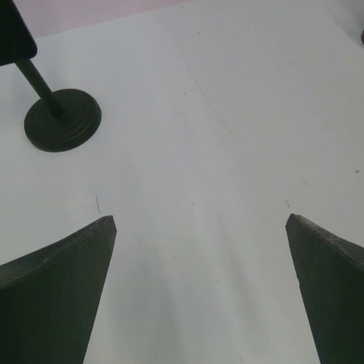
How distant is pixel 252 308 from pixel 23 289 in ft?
0.91

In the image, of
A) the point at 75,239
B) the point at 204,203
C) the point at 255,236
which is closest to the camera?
the point at 75,239

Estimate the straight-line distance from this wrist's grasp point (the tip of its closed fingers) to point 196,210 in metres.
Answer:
0.22

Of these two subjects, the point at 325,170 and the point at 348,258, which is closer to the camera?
the point at 348,258

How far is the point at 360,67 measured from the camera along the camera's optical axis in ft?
1.49

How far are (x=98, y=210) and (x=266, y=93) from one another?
30.0 centimetres

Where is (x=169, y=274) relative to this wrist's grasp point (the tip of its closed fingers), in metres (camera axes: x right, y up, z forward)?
(-0.024, -0.085, 0.185)

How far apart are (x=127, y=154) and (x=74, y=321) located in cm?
32.8

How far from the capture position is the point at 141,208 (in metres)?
0.38

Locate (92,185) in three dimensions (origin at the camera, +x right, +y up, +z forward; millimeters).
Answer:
(-117, -5, 402)

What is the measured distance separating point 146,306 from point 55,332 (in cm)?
24.1

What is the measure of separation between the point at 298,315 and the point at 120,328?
0.612ft

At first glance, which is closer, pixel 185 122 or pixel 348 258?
pixel 348 258

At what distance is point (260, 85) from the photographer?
0.46 m

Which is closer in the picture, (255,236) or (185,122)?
(255,236)

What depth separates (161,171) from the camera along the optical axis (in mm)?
401

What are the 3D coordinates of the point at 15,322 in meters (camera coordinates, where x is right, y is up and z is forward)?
(-0.041, -0.035, 0.076)

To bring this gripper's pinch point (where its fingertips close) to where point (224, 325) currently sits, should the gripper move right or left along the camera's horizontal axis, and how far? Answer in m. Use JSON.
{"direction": "right", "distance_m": 0.035}

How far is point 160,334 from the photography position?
304 mm

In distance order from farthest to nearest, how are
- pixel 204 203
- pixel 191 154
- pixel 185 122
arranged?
pixel 185 122 > pixel 191 154 > pixel 204 203

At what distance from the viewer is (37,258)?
98 millimetres

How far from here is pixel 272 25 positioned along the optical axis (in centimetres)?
52.6

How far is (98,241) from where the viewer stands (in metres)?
0.13

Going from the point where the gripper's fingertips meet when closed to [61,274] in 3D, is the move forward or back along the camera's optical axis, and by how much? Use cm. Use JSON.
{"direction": "back", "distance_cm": 5.0}

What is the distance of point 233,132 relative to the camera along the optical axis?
420 mm

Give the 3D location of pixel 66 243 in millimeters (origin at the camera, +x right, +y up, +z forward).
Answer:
(-43, -23, 113)

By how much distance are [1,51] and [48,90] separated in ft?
0.28
